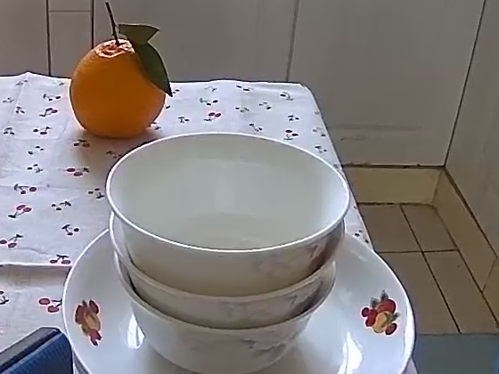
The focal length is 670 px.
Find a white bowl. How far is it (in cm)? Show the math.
Position in the image: (228, 215)
Opposite edges: (113, 215), (344, 215)
Apparent size = 344 - 113 = 231 px
Real size ≈ 10.6 cm
Distance from the camera = focal length · real size / apparent size = 670 · 10.6 / 231 = 30.7 cm
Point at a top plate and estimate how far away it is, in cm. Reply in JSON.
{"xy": [347, 360], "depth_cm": 35.3}
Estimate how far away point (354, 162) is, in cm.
145.4
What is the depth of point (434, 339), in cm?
116.2
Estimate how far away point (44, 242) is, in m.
0.43
